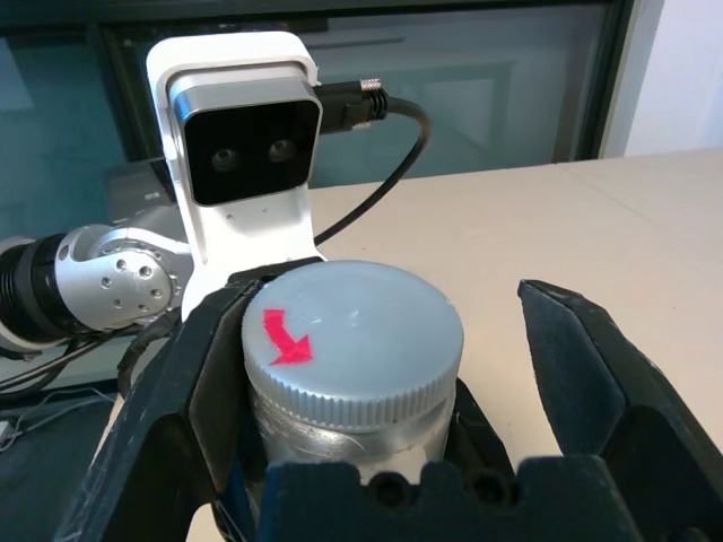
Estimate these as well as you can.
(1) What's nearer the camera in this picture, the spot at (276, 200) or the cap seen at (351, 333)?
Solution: It's the cap seen at (351, 333).
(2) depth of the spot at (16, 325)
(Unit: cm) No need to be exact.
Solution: The spot at (16, 325) sits about 23 cm away.
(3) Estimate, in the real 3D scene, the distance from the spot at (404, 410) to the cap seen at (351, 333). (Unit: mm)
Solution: ~20 mm
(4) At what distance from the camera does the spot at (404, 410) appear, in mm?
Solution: 89 mm.
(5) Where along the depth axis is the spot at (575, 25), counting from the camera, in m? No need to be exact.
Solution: Roughly 1.29 m from the viewpoint.
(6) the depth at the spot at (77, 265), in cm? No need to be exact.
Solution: Around 22 cm.
